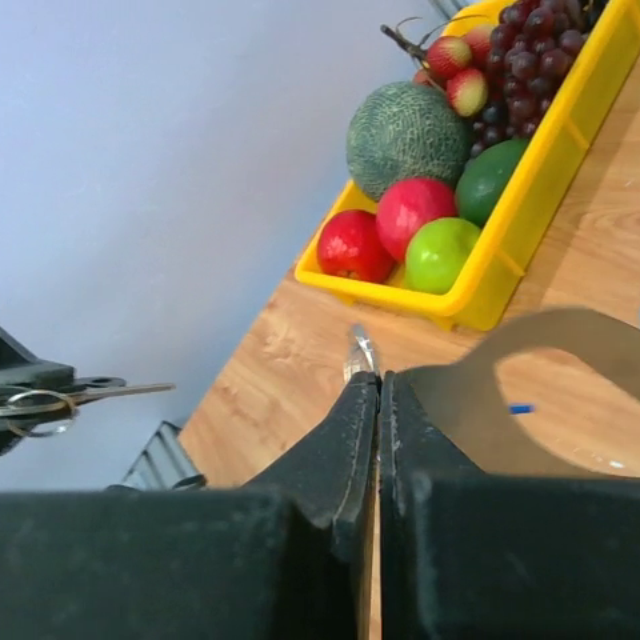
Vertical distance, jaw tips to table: 0.222 m
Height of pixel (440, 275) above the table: 0.059 m
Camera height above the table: 0.311 m
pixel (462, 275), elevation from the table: 0.063 m
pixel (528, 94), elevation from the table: 0.065 m
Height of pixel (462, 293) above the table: 0.059 m
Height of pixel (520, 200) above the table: 0.053 m
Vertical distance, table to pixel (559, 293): 0.000 m
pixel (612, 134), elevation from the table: 0.000 m
